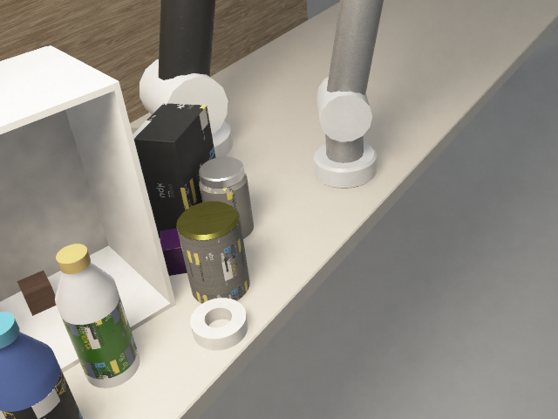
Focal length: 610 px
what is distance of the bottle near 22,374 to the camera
495 millimeters

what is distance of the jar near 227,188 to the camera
784 millimeters

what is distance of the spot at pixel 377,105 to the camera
1139 millimeters

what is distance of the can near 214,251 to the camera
683 millimeters

